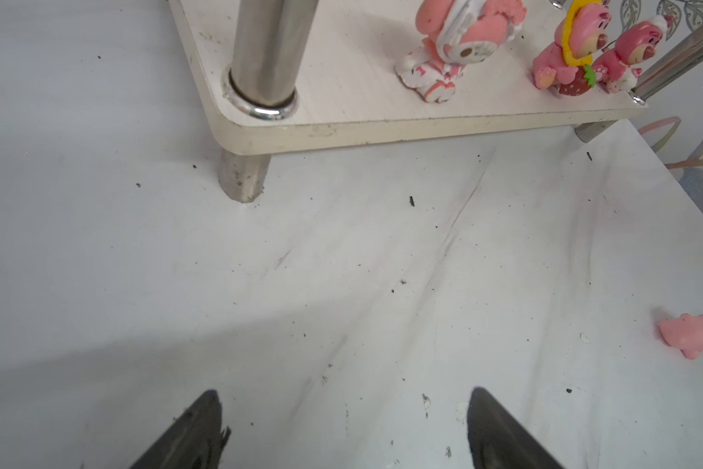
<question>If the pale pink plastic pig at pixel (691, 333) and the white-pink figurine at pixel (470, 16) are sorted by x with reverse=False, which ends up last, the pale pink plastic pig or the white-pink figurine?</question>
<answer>the pale pink plastic pig</answer>
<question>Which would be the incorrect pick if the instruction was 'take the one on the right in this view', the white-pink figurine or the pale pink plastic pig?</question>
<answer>the white-pink figurine</answer>
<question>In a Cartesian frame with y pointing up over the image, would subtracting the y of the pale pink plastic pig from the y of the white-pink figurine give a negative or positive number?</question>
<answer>positive</answer>
